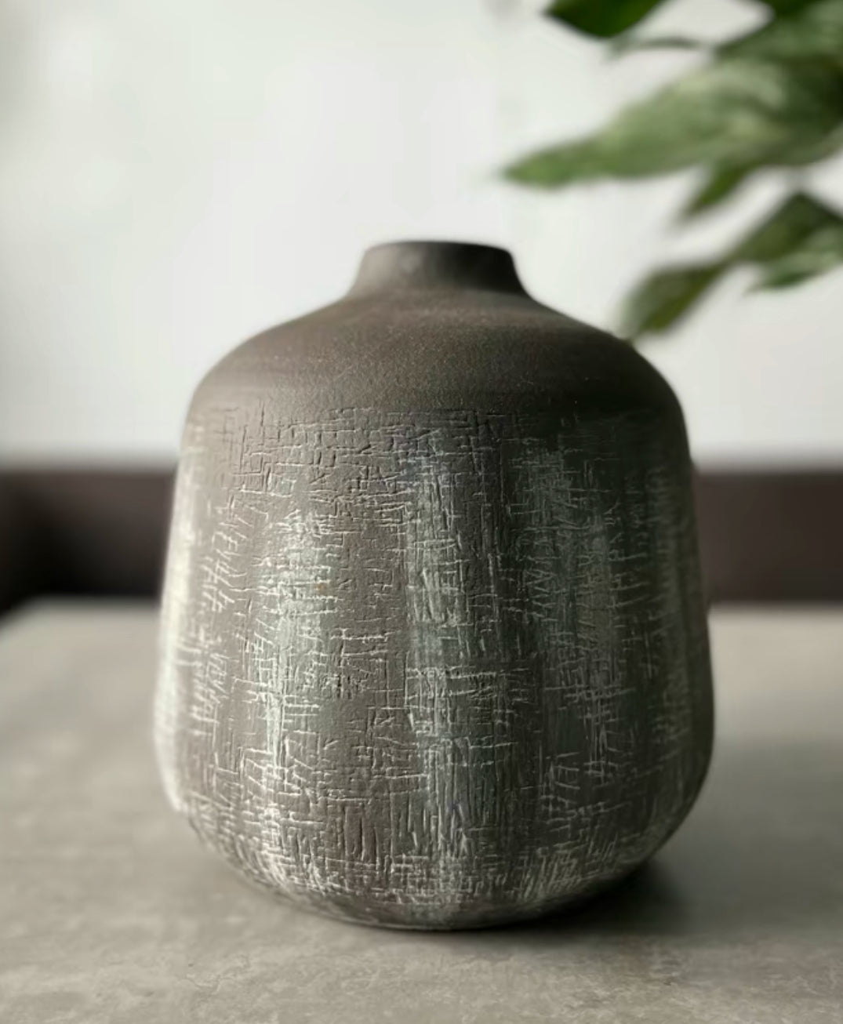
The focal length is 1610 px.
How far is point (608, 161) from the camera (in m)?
0.561
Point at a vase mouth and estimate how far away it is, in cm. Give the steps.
Position in the image: (435, 267)
Edges: (360, 267), (517, 271)
Span in pixels = √((517 − 360)² + (271 − 267)²) = 157 px
True span ≈ 5.4 cm
Depth = focal length × true span / span in pixels = 1610 × 5.4 / 157 = 55.4 cm
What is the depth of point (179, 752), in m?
0.525
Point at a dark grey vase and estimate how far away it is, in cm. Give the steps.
Position in the image: (434, 605)
Edges: (434, 247), (434, 927)
Span in pixels = 927 − 247 = 680 px
True span ≈ 20.9 cm
Depth = focal length × true span / span in pixels = 1610 × 20.9 / 680 = 49.5 cm
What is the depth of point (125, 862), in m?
0.604
